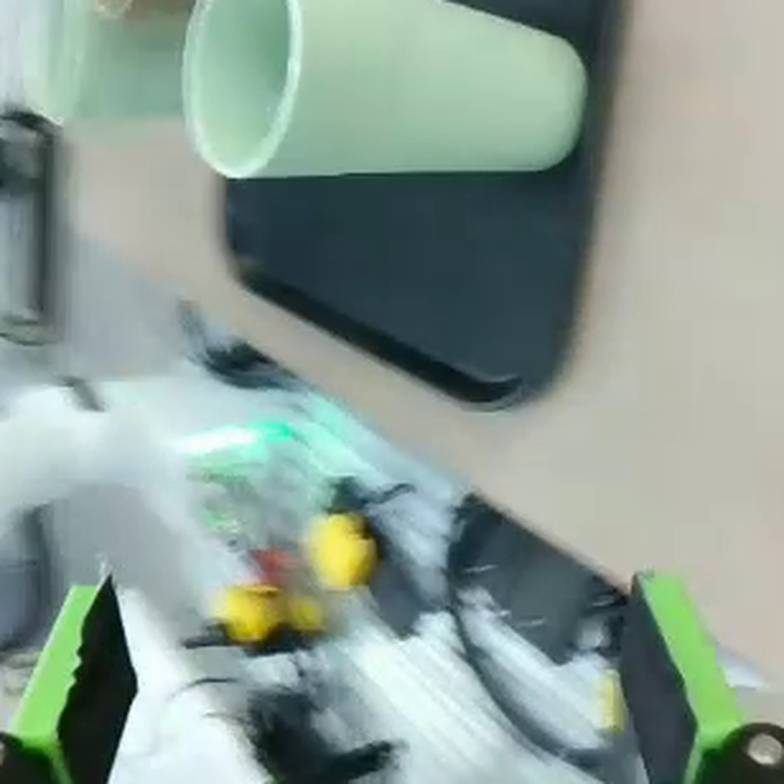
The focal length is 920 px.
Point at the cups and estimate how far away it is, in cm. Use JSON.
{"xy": [388, 67], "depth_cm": 32.0}
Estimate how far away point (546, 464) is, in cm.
43.7
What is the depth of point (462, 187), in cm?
47.1
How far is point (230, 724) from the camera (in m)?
0.982
